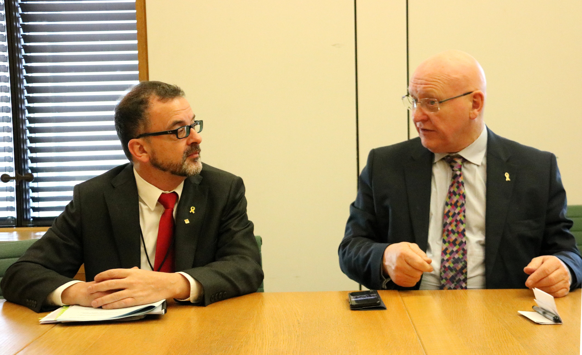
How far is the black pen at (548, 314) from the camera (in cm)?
136.2
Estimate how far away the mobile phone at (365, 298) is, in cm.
149.9
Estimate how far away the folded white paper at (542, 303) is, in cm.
136.5
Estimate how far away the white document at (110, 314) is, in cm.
140.1
